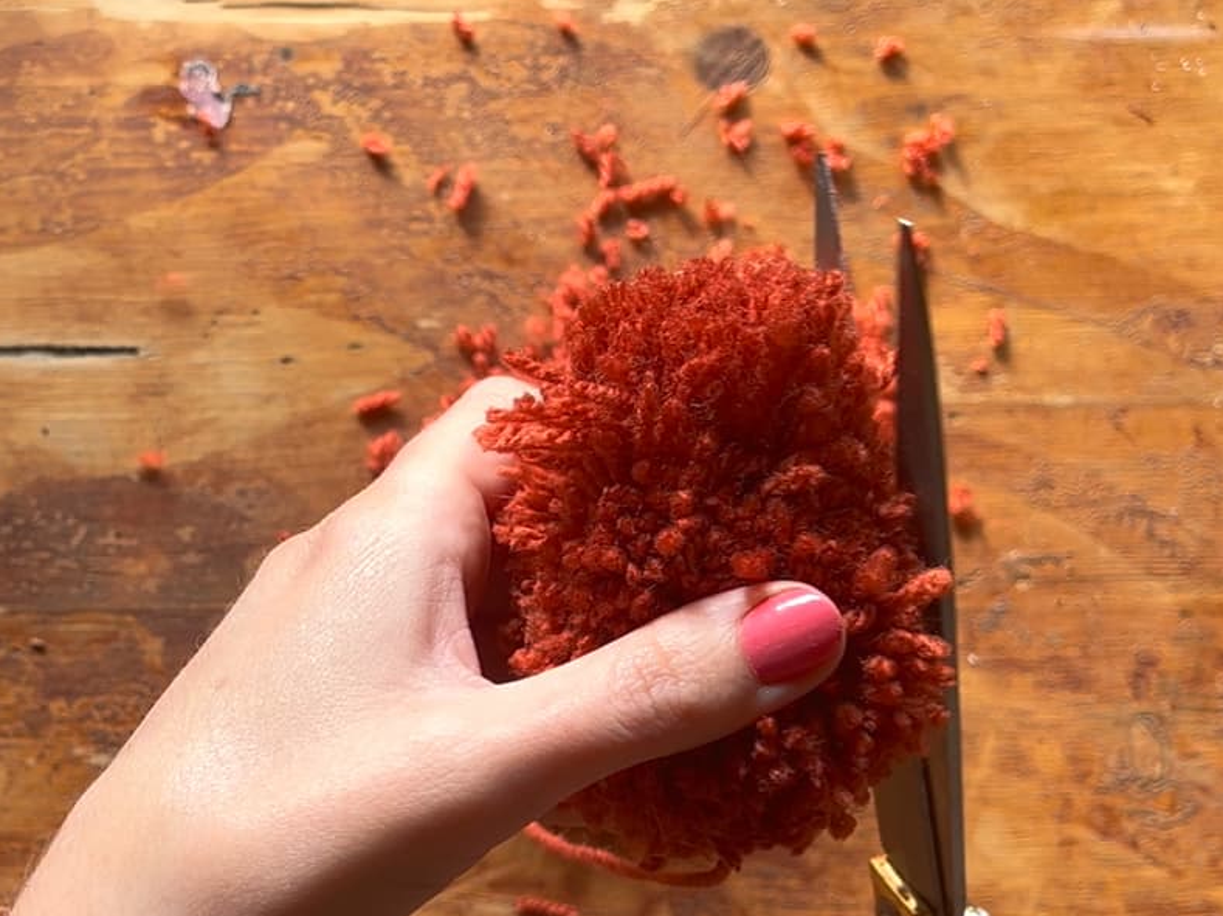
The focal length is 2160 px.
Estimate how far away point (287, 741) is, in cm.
34.3
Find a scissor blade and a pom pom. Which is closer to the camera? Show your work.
Scissor blade: pixel (937, 774), depth ≈ 36.4 cm
Pom pom: pixel (718, 507), depth ≈ 31.9 cm
Comparison: 31.9 < 36.4
Answer: pom pom
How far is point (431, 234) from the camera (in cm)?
46.9
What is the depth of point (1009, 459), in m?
0.468
